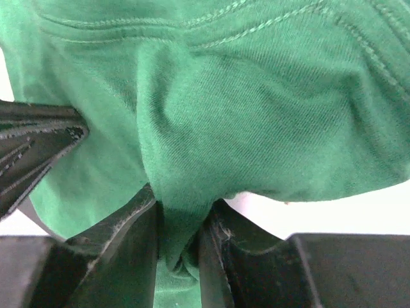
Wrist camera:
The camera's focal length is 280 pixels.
depth of the green garment at 247,96
(in centimeters) Answer in a sentence.
Its depth is about 11 centimetres.
distance camera pixel 151,151
(in centimeters) Tell me briefly.
11 centimetres, roughly.
I want to know how far pixel 252,126 is from the camera. (in centimeters) Tell me briefly.
11 centimetres or so.
Pixel 43,186 closer than 34 centimetres to the lens? Write 1 for yes and 0 for no.
1
